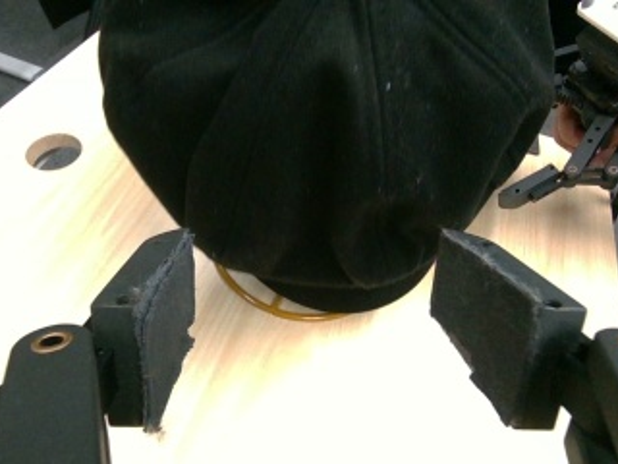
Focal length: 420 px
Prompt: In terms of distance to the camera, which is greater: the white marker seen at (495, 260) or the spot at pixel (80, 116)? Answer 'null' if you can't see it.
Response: null

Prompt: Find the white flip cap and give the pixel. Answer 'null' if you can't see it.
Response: null

